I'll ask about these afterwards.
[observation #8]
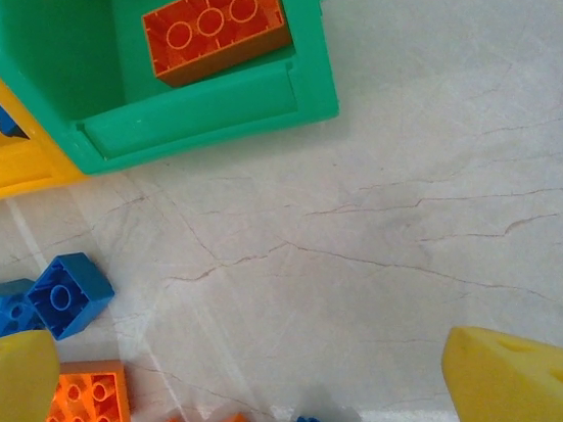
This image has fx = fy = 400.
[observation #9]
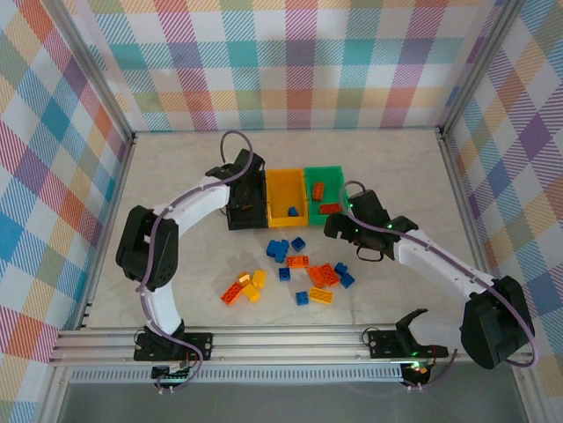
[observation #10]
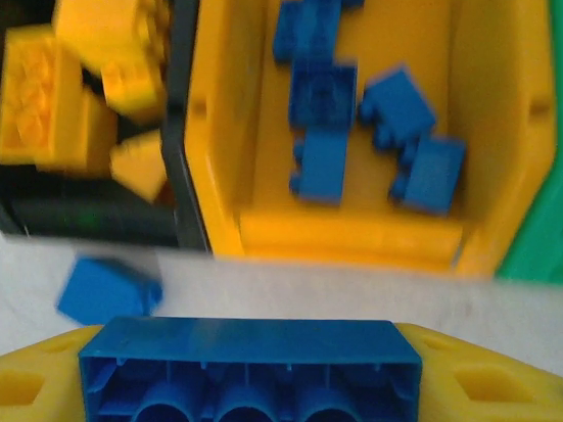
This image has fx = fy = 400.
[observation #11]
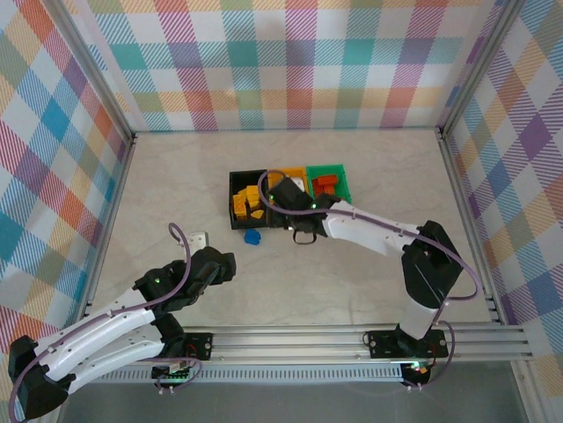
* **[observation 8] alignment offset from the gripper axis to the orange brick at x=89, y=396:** 8.0 centimeters to the left and 10.8 centimeters down.
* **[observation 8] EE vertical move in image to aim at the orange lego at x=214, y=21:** Up.
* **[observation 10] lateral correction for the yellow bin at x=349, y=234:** Right.
